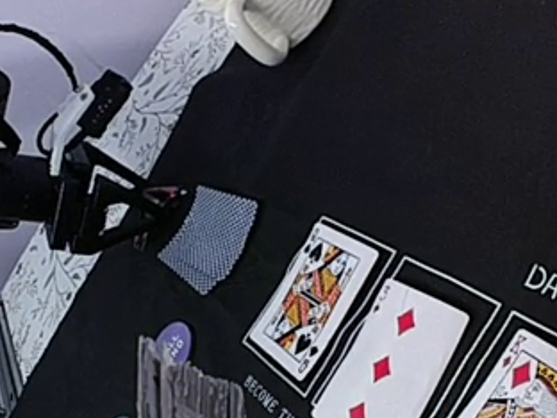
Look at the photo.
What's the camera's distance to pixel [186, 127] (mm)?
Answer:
approximately 576 mm
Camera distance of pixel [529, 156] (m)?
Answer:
approximately 0.297 m
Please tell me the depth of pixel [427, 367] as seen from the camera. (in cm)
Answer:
approximately 27.9 cm
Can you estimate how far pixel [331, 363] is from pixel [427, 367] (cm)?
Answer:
approximately 6.1 cm
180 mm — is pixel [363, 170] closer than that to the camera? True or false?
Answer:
false
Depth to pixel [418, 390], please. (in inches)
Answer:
approximately 10.9 in
